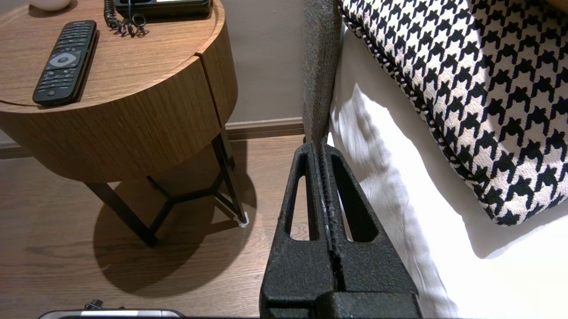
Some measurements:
[request] Tell me which of the spot at (x=43, y=64) and the spot at (x=491, y=258) sits nearer to the lens.
[reply] The spot at (x=491, y=258).
[request] checking depth order, the spot at (x=214, y=201) or the spot at (x=161, y=285) nearer the camera?
[reply] The spot at (x=161, y=285).
[request] How far is the spot at (x=491, y=258) away from the spot at (x=214, y=201) in cm? No need to be exact. Say it as you would aloud.
[reply] Eighty-two centimetres.
[request] Identify whichever of the spot at (x=124, y=121) and the spot at (x=355, y=42) lies farther from the camera.
[reply] The spot at (x=355, y=42).
